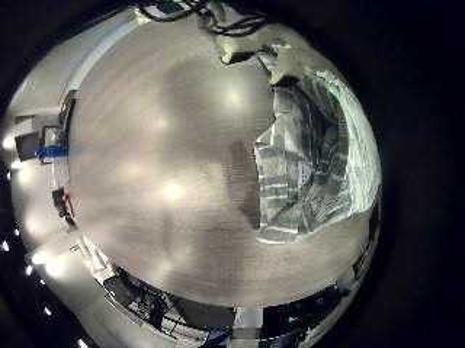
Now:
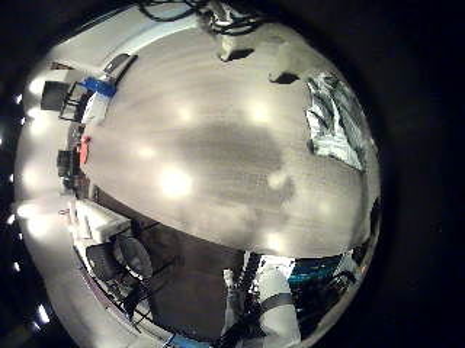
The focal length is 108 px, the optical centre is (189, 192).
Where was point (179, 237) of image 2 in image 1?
hidden
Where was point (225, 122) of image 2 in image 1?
[139, 206]
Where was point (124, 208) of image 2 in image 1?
hidden
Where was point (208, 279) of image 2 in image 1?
hidden
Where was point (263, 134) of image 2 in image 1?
[181, 218]
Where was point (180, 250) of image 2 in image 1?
hidden
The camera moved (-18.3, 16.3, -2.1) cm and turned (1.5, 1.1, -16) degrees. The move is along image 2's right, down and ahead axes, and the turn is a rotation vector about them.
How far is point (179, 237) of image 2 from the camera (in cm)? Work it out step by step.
In image 1: hidden, so can't triangulate
Depth by eye ~ 122.3 cm
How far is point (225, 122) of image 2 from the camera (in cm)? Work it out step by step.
In image 1: (139, 206)
Lens distortion: too large to triangulate
Depth by eye ~ 21.1 cm
